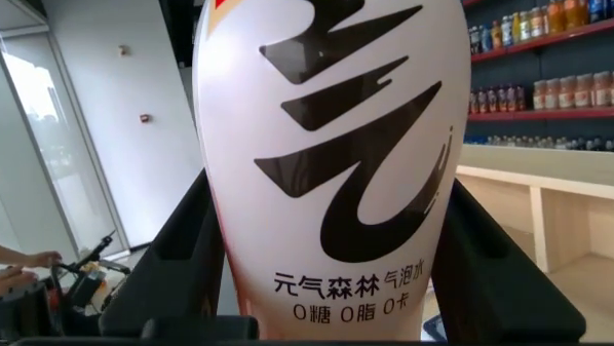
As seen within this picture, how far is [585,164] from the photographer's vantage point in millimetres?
508

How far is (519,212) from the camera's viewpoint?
0.68m

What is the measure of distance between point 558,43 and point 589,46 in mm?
155

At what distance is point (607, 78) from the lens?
169.4cm

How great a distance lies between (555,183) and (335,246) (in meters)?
0.55

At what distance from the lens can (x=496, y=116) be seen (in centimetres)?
221.7

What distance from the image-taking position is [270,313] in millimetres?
89

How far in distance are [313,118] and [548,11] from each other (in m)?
2.33

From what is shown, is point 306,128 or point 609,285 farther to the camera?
point 609,285

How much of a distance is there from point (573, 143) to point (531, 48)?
0.61 m

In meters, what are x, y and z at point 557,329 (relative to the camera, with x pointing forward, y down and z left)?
(0.066, 0.030, -0.048)

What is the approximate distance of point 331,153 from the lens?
6.7 cm

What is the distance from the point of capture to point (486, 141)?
8.333ft

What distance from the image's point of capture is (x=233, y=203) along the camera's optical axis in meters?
0.08

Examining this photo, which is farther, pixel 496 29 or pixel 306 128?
pixel 496 29

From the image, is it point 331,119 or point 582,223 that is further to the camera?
point 582,223

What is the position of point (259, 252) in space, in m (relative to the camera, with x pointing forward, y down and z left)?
(0.080, 0.019, 0.011)

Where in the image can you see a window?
(47, 150)
